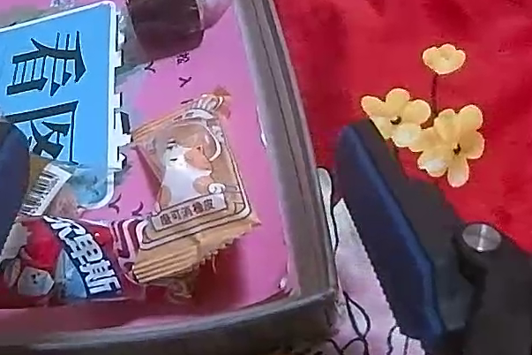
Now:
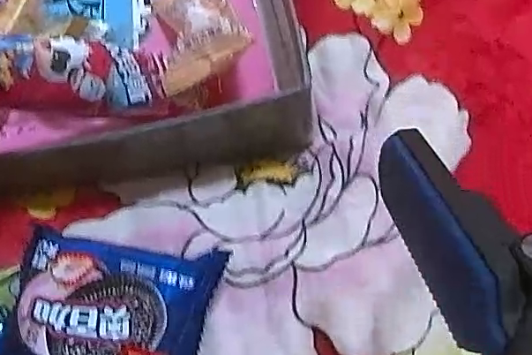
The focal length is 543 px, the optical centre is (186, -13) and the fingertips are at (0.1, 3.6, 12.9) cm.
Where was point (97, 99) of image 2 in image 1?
[43, 294]
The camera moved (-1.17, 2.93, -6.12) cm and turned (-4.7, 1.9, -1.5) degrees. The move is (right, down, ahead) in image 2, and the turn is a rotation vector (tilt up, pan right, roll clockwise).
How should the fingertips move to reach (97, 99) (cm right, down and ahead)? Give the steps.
Same point in image 1: (43, 294)
Lens distortion: too large to triangulate
Depth ≈ 18.9 cm
Right of the camera = (x - centre x) × depth / focal length = (97 - 186) × 18.9 / 543 = -3.1 cm
Down from the camera = (y - centre y) × depth / focal length = (99 - (-13)) × 18.9 / 543 = 3.9 cm
From the fingertips = (right, down, depth) - fingertips = (-3.1, 3.9, 18.9) - (0.1, 3.6, 12.9) = (-3.2, 0.3, 6.0) cm
Between the fingers? no
